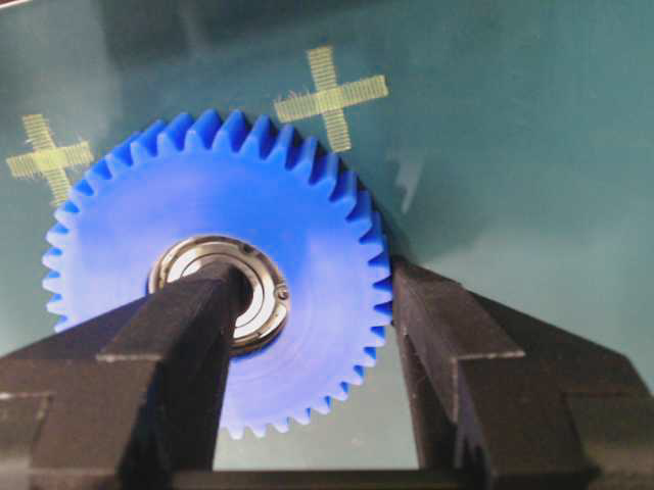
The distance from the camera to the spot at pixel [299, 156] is 150 millimetres.
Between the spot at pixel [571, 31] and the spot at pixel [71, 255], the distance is 124 millimetres.
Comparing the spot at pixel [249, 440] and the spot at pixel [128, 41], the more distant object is the spot at pixel [249, 440].
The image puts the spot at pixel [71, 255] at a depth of 153 millimetres.
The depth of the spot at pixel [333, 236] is 149 millimetres.
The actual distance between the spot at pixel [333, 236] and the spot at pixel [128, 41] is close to 65 millimetres.
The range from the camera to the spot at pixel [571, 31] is 148 millimetres.
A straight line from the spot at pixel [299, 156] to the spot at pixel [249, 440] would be 95 millimetres long.
